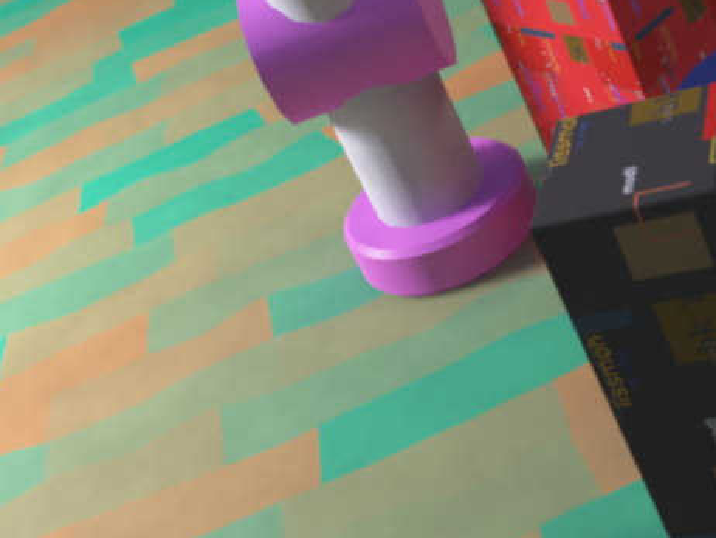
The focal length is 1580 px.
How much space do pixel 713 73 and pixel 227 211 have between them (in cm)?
48.0

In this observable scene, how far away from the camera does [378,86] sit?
0.861 m

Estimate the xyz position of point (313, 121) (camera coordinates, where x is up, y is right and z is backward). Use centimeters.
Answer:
(10.8, -3.2, -115.8)

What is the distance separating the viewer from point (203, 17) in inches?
55.84

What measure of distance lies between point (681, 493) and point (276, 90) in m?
0.347

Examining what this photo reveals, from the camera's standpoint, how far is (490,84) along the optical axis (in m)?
1.089

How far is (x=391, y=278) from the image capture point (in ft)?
3.002

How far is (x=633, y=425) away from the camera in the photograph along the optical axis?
1.943ft

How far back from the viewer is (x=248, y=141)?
3.861ft

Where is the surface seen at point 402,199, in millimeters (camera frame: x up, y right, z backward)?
(40, 25, -903)

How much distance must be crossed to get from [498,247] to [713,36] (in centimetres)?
18.1

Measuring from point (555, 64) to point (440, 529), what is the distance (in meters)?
0.243

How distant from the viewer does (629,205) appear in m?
0.531

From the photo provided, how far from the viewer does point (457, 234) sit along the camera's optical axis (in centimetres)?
89.0

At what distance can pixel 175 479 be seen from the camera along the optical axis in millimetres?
876

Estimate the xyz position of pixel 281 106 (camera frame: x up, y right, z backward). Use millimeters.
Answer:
(89, -42, -860)

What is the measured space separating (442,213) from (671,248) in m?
0.375
